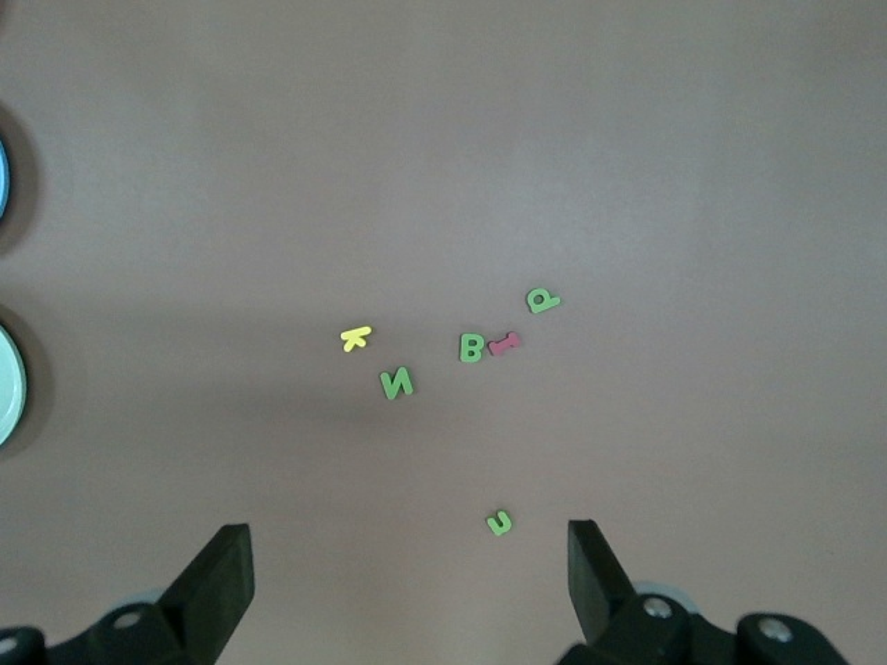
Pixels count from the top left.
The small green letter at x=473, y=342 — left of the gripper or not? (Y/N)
N

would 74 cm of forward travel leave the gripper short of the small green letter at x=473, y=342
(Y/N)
N

